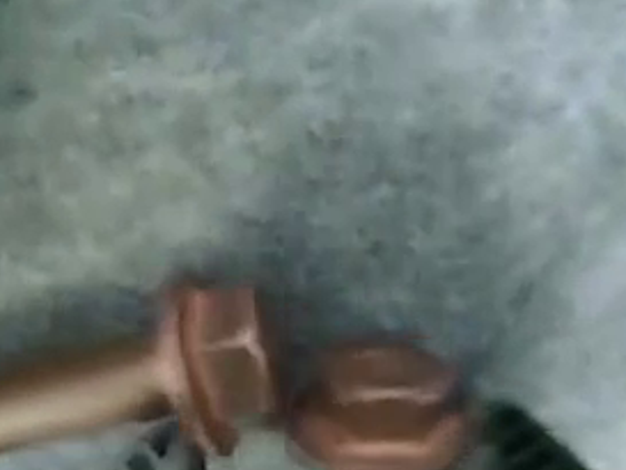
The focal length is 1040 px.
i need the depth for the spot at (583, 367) It's 129 mm away.
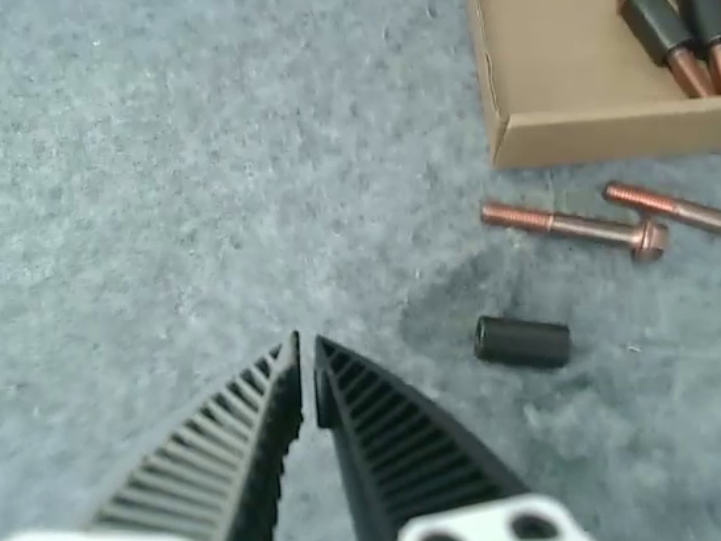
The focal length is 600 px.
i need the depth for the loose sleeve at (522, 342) It's 216 mm away.
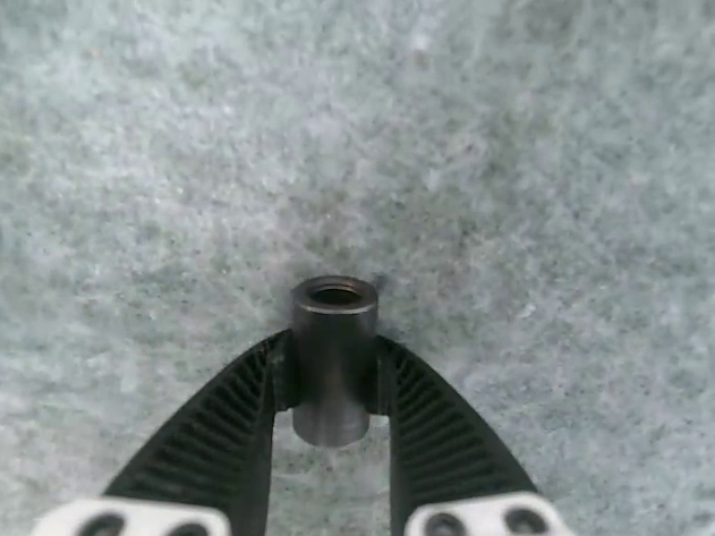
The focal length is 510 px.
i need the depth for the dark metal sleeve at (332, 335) It's 106 mm away.
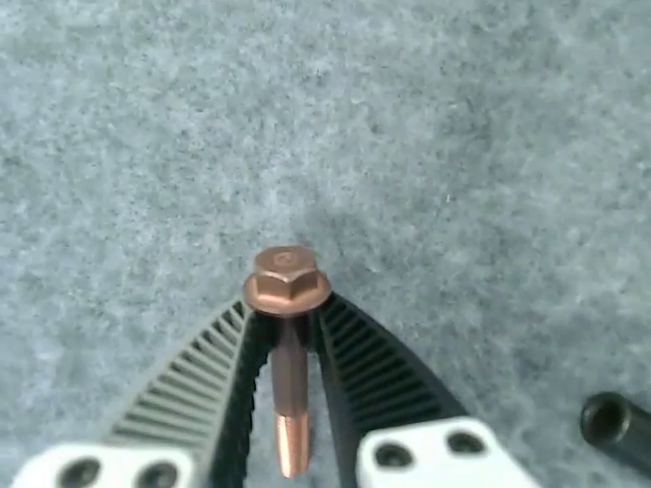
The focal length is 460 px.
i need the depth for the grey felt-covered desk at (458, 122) It's 157 mm away.
